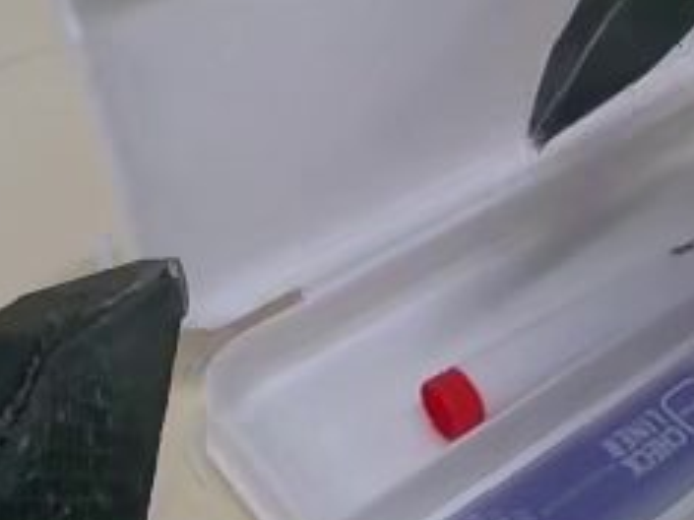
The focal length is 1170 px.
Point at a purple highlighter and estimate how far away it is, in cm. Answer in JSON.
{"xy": [586, 497], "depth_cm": 22.6}
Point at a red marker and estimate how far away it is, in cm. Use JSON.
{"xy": [500, 376], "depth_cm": 25.8}
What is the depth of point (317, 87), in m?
0.24
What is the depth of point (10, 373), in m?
0.07
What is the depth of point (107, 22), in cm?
20.3
